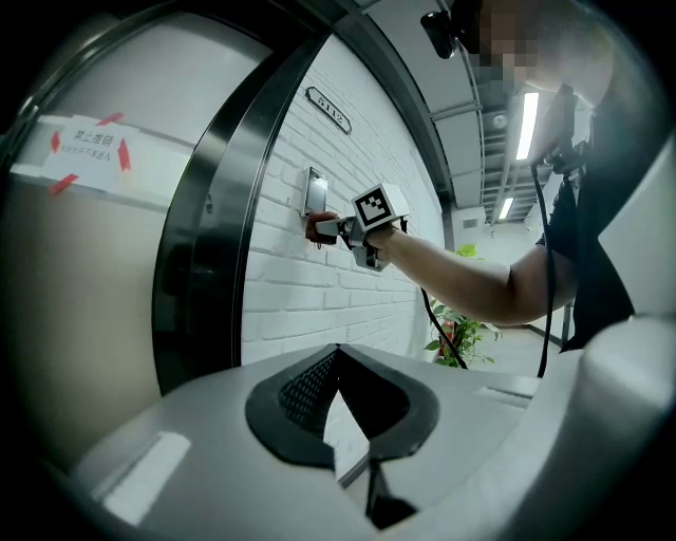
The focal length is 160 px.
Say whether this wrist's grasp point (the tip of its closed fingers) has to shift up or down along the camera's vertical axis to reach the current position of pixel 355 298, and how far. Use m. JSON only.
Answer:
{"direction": "down", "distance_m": 0.057}

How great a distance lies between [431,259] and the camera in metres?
0.246

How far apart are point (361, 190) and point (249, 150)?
1.610 feet

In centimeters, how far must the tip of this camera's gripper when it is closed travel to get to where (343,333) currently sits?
45.4

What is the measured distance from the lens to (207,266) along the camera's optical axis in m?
0.216

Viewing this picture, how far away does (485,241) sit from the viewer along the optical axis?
2.943 meters

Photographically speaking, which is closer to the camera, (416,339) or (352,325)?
(352,325)

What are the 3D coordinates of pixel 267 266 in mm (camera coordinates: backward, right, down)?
(-340, -159, -5)

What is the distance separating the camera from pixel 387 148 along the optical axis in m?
0.947

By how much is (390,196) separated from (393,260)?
12.1cm

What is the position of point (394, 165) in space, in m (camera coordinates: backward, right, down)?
(-1.012, 0.408, -0.762)

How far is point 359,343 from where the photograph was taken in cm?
60.2

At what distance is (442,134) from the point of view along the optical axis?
1.552m

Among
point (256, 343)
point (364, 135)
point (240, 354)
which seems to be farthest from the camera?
point (364, 135)

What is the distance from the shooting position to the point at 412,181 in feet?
4.559

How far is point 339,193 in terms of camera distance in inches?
21.08

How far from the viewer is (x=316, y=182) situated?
0.420 metres

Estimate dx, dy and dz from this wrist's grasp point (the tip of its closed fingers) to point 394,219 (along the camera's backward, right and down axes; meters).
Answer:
(-0.147, 0.087, -0.139)

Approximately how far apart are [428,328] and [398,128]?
2.266m

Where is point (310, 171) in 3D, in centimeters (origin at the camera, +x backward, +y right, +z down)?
(-40.3, -8.1, -27.4)

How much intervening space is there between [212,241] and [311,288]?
267mm

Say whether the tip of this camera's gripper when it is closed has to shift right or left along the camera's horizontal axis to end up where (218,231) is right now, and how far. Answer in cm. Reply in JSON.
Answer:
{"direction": "left", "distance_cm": 21.2}

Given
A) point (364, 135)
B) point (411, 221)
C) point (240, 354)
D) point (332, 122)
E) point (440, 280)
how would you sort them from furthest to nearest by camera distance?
point (411, 221)
point (364, 135)
point (332, 122)
point (240, 354)
point (440, 280)

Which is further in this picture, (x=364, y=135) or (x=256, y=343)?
(x=364, y=135)

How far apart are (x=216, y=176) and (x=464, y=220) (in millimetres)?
4499

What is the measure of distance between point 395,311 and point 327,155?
0.840 metres

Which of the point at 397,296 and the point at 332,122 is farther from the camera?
the point at 397,296
